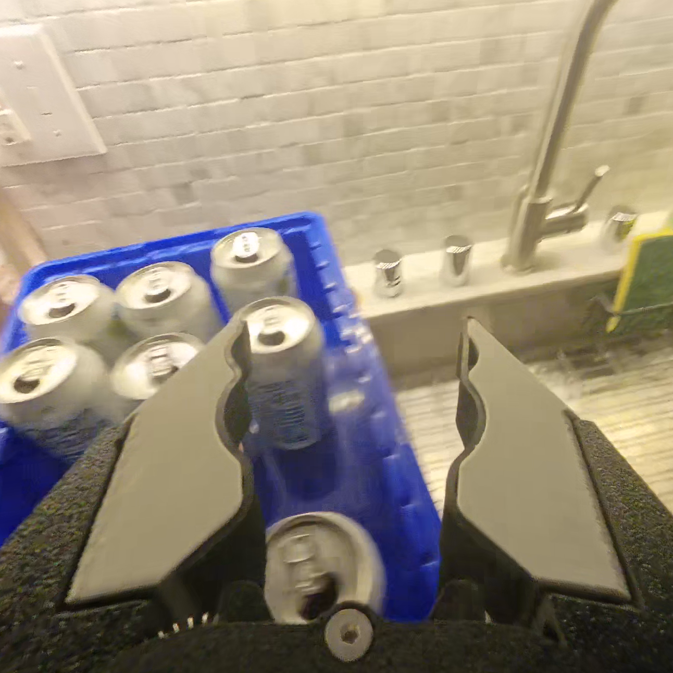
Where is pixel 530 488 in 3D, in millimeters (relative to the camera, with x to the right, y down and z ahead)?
(36, 28, 72)

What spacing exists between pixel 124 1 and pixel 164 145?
12.6 cm

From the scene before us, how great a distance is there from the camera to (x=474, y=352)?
0.386 ft

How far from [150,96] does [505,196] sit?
0.483 meters

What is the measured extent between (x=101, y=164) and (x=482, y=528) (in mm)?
587

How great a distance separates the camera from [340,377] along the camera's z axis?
34.1 centimetres

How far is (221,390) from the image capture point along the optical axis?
0.101 meters

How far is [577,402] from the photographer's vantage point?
0.658 m

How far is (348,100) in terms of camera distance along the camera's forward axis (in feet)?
1.694

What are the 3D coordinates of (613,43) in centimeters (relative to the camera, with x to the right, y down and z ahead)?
(34.1, -35.1, 51.4)

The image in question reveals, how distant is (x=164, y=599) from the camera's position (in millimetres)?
59

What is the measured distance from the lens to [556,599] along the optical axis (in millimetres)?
55

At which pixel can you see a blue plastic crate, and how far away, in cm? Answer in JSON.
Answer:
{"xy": [406, 478], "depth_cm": 23.4}

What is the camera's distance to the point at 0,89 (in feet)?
1.495
